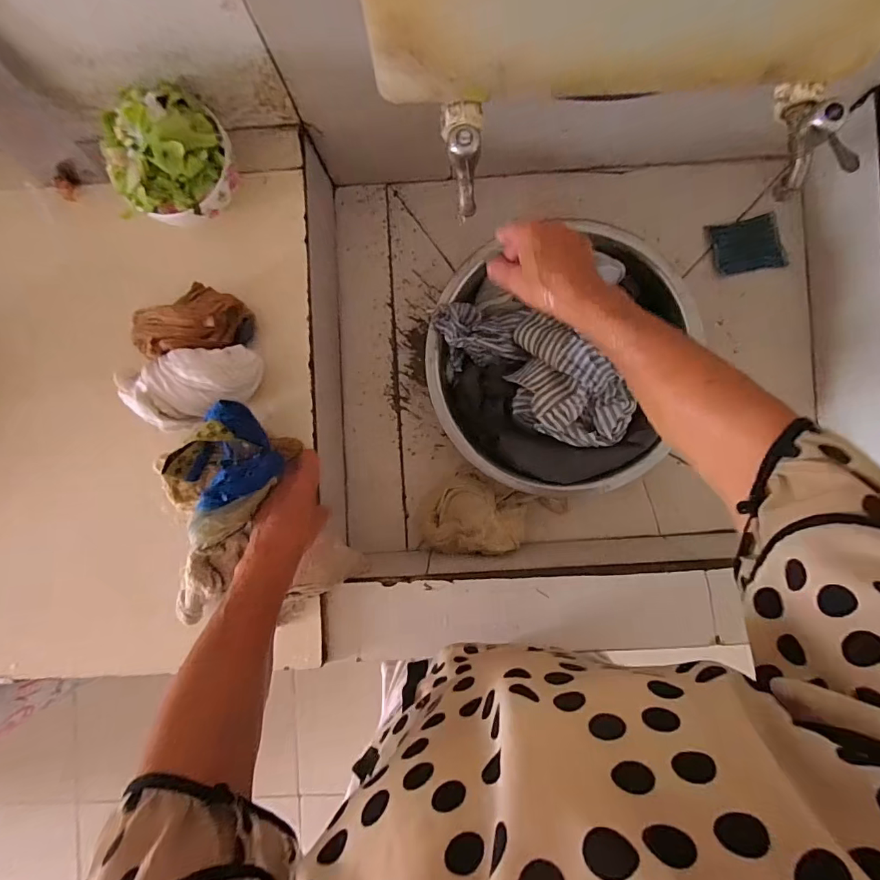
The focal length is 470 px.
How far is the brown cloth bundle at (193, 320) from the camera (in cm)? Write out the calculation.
Endpoints: (131, 331), (254, 314)
Physical span ≈ 14.3 cm
Apparent span = √((254 - 131)² + (331 - 314)²) = 124 px
Depth = focal length × physical span / apparent span = 470 × 14.3 / 124 = 54.2 cm
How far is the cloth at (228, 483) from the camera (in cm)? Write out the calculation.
Endpoints: (297, 440), (194, 545)
Physical span ≈ 15.6 cm
Apparent span = √((297 - 194)² + (545 - 440)²) = 147 px
Depth = focal length × physical span / apparent span = 470 × 15.6 / 147 = 49.9 cm
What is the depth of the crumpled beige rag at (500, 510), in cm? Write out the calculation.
Endpoints: (448, 478), (561, 514)
Physical span ≈ 16.5 cm
Apparent span = √((561 - 448)² + (514 - 478)²) = 119 px
Depth = focal length × physical span / apparent span = 470 × 16.5 / 119 = 65.2 cm
